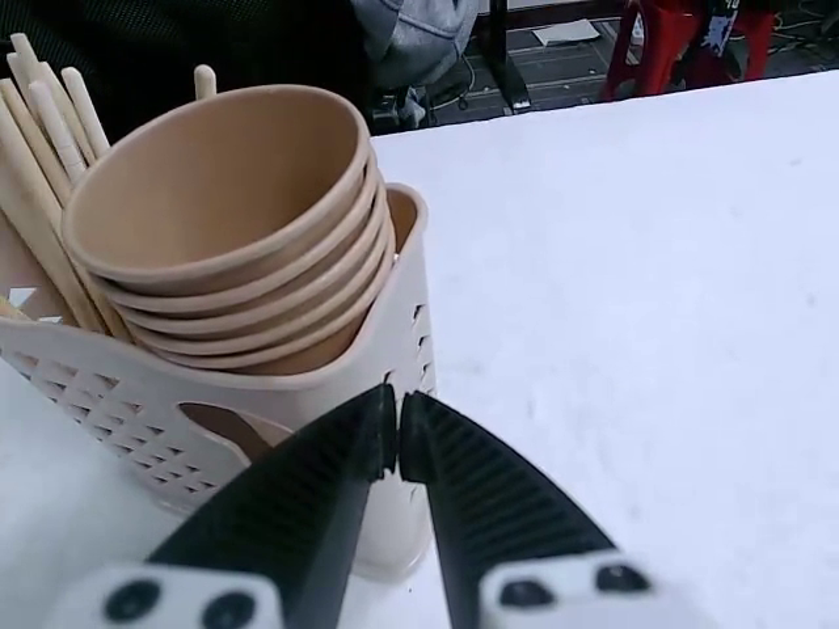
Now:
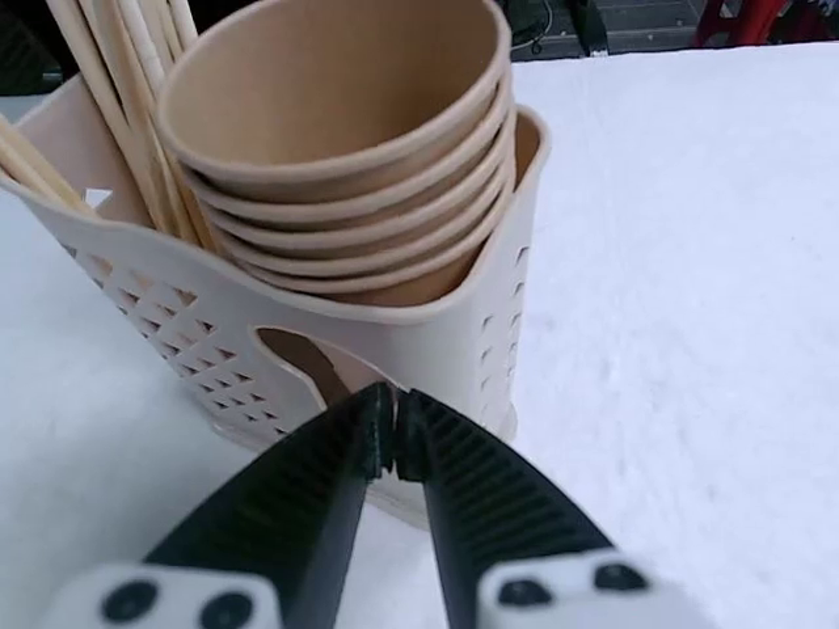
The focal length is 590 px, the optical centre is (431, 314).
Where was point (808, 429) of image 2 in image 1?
[715, 439]
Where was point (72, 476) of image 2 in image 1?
[21, 569]
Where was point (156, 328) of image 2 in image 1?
[86, 412]
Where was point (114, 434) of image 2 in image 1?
[60, 523]
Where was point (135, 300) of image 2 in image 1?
[62, 388]
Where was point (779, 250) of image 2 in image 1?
[675, 279]
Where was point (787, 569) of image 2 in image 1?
[708, 572]
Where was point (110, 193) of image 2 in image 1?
[33, 290]
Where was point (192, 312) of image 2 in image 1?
[117, 395]
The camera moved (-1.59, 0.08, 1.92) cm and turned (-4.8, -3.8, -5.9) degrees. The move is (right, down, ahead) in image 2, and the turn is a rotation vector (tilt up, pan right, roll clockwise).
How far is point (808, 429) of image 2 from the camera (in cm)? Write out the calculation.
Same point in image 1: (715, 439)
Lens distortion: small
Without the rotation = (715, 439) rotated by (4.8, 3.8, 5.9) degrees = (747, 422)
Disparity in x = 747 - 808 = -61 px
Pixels from centre = 747 - 431 = 316 px
Depth = (focal length * move right - pixels from centre * move ahead) / disparity = (590 * (-1.59) - 316 * 1.92) / (-61) = (-938.1 - 606.72) / (-61) = -1544.82 / (-61) = 25.3 cm
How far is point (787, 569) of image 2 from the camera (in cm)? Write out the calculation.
Same point in image 1: (708, 572)
Lens distortion: small
Without the rotation = (708, 572) rotated by (4.8, 3.8, 5.9) degrees = (721, 551)
Disparity in x = 721 - 787 = -66 px
Pixels from centre = 721 - 431 = 290 px
Depth = (focal length * move right - pixels from centre * move ahead) / disparity = (590 * (-1.59) - 290 * 1.92) / (-66) = (-938.1 - 556.8) / (-66) = -1494.9 / (-66) = 22.7 cm
